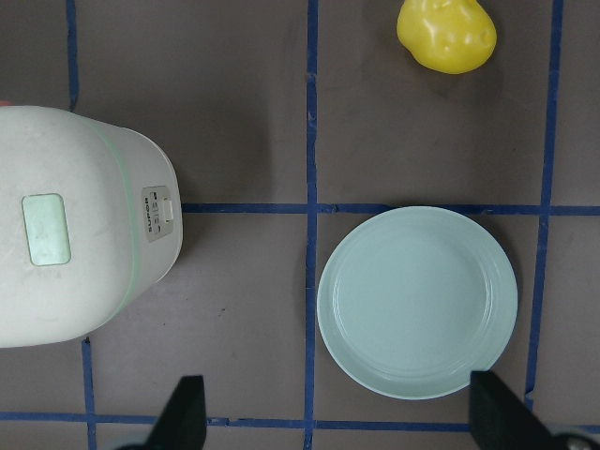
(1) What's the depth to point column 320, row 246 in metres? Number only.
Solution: 0.457
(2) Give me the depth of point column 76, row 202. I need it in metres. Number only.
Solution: 0.273
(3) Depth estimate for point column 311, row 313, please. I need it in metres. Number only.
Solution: 0.467
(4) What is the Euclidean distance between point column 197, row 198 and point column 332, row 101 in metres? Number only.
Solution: 0.171
